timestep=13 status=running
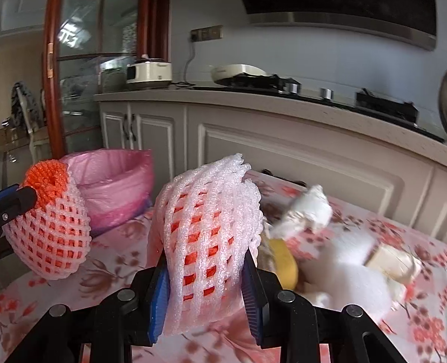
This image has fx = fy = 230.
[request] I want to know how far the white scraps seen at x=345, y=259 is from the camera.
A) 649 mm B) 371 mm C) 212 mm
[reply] C) 212 mm
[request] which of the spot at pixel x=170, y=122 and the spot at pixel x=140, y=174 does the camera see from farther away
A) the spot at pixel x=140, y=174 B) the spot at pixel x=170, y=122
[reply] B) the spot at pixel x=170, y=122
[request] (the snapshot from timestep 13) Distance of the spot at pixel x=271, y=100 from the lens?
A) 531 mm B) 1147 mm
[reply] A) 531 mm
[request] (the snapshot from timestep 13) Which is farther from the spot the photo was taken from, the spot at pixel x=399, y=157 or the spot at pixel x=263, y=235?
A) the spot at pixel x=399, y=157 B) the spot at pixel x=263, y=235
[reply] A) the spot at pixel x=399, y=157
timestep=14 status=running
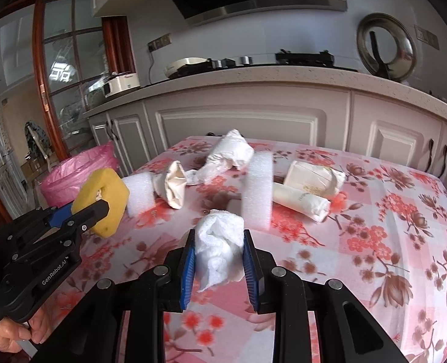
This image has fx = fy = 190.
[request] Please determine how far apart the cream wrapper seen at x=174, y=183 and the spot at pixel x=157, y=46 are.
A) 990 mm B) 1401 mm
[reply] B) 1401 mm
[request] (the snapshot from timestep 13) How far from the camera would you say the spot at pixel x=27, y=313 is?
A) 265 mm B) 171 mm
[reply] B) 171 mm
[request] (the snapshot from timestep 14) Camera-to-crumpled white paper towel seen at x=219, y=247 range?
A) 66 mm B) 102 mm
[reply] B) 102 mm
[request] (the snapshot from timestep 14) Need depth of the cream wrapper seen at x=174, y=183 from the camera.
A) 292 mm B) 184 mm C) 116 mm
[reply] A) 292 mm
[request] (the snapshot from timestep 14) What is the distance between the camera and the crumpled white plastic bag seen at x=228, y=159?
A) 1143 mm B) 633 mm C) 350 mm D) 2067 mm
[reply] C) 350 mm
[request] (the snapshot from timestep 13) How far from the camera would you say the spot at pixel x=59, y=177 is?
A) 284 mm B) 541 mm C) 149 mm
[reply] C) 149 mm
